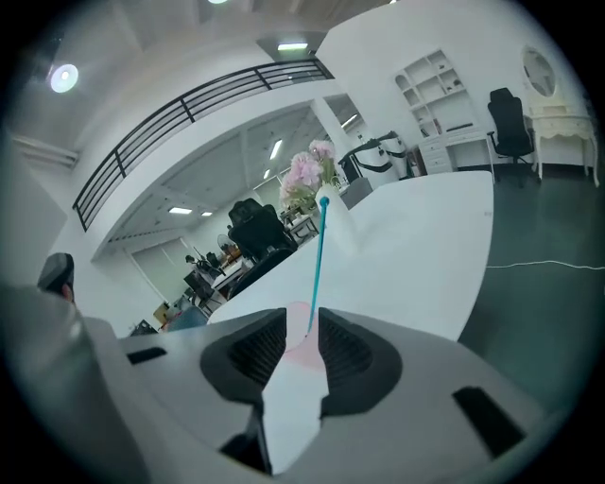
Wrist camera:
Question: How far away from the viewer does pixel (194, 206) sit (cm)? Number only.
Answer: 373.5

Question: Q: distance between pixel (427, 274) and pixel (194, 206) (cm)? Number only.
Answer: 514.5

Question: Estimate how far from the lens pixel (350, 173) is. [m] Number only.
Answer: 2.065

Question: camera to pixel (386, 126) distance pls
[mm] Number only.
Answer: 2008

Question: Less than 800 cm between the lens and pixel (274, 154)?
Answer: Yes.

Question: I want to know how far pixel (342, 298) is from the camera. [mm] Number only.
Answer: 275

